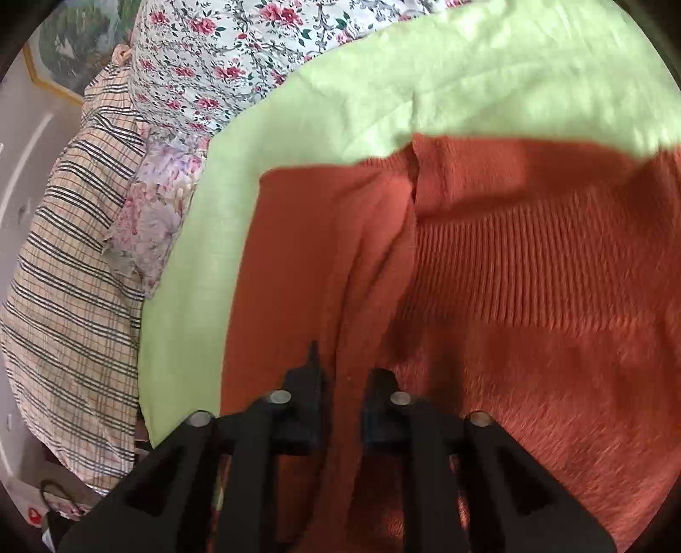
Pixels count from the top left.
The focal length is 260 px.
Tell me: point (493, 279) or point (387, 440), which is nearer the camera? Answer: Point (387, 440)
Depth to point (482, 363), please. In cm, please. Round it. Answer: 10 centimeters
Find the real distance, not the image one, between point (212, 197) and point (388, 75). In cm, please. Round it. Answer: 39 centimeters
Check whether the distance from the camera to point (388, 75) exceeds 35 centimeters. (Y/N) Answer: N
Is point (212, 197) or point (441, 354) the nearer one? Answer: Point (441, 354)
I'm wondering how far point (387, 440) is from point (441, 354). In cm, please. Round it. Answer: 6 centimeters
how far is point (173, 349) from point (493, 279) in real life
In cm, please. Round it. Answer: 51 centimeters
